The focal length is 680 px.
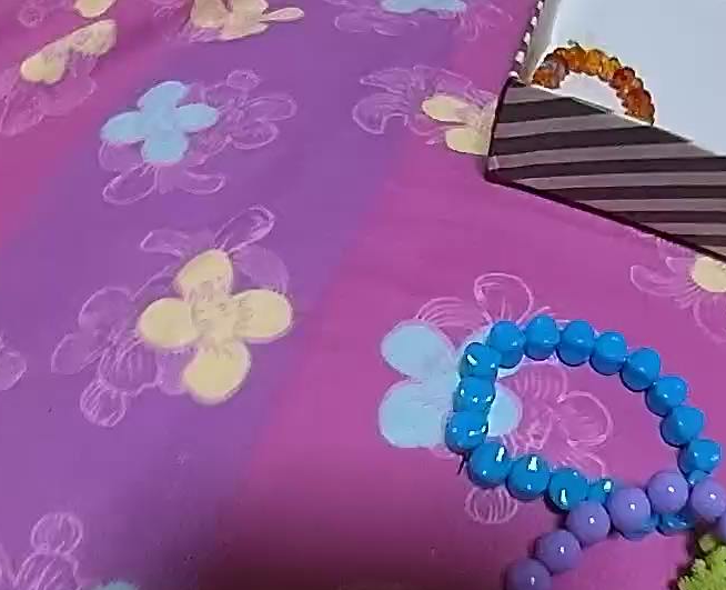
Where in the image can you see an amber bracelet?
[600,68]

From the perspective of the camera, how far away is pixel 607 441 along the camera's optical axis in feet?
0.51

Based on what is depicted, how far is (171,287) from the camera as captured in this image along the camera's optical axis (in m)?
0.18

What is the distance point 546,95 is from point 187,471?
132 millimetres

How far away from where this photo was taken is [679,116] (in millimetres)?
234

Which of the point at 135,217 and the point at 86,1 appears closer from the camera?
the point at 135,217

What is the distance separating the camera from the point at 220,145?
0.21 meters

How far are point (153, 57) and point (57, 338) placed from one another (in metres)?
0.13

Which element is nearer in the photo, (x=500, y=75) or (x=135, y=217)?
(x=135, y=217)

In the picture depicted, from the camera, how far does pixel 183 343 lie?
0.17 meters

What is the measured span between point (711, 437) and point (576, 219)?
0.08m

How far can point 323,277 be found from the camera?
0.18 meters

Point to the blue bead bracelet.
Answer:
[572, 371]

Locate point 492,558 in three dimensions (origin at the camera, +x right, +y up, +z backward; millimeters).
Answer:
(27, -57, -138)

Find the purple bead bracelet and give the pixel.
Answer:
(633,510)

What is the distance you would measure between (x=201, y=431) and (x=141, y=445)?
0.049ft

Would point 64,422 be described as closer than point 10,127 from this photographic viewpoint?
Yes

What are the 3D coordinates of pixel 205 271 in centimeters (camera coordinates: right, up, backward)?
(-4.2, 0.7, -18.2)

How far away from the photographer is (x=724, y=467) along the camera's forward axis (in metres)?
0.15

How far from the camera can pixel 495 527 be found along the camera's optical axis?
14.2cm
